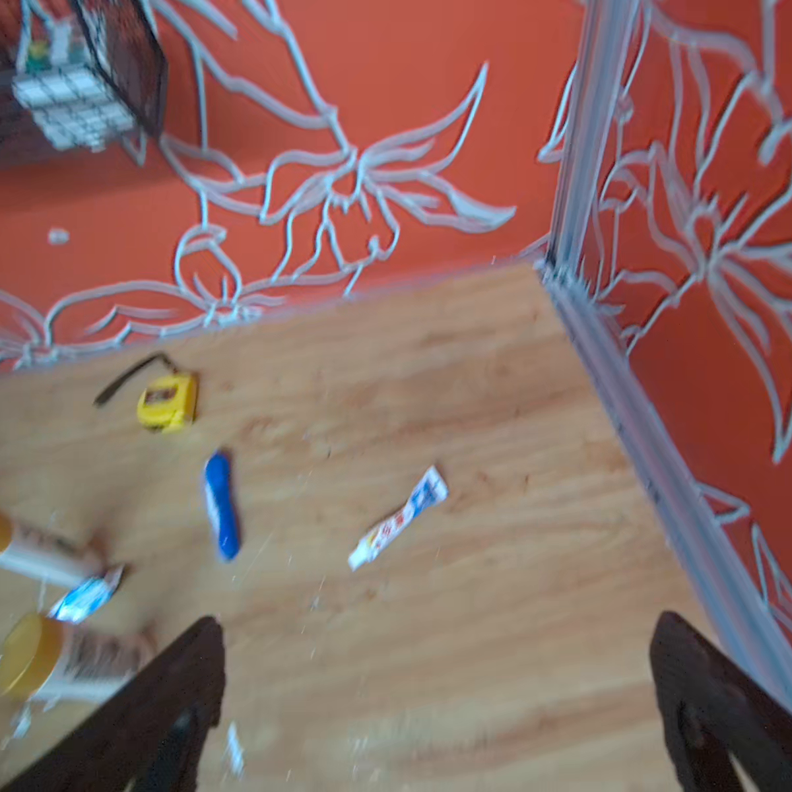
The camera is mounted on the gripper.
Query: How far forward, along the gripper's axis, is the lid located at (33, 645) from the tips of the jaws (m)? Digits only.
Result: 0.110
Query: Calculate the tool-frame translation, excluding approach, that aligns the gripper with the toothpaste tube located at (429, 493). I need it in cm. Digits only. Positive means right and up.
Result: -1.3, -18.3
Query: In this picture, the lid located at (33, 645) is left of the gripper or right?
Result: left
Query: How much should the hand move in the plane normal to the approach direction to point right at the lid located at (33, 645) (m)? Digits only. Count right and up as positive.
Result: -0.247, -0.162
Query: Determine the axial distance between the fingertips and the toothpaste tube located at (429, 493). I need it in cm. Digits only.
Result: 26.9
